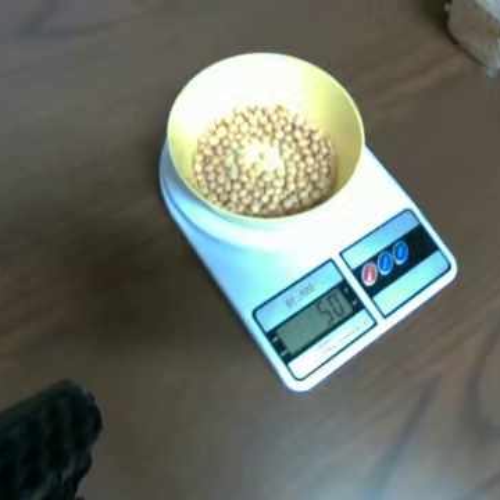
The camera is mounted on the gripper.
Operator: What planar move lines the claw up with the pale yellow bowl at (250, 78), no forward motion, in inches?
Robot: Left: 1.6 in; up: 1.7 in
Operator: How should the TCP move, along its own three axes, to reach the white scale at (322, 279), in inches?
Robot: Right: 0.3 in; down: 3.2 in; forward: 7.8 in
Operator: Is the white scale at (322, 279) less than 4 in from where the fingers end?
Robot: No
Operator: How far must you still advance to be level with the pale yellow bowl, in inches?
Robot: 10.0 in
